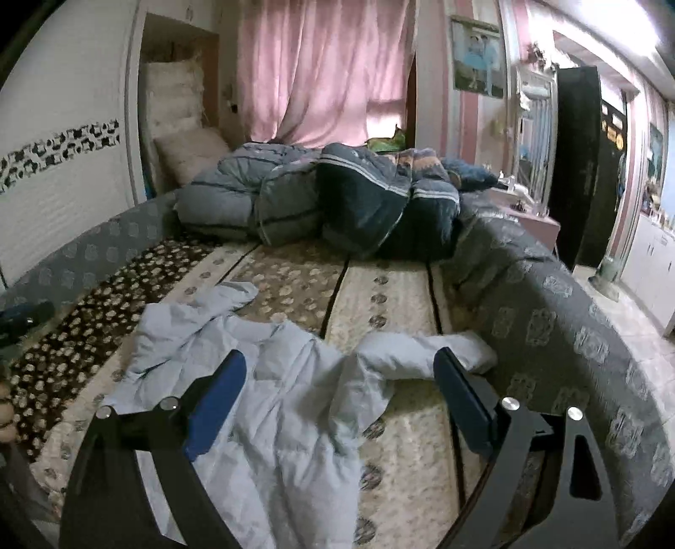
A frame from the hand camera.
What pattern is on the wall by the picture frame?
It has vertical pink and pale stripes.
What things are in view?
There is a puffy jacket, a pile of bedding, a pillow, a curtain, a framed picture, a mirror, a dark door and white cabinets.
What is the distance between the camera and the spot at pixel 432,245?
90.5 cm.
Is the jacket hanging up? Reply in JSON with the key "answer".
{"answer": "no"}
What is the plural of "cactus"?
Cacti or cactuses
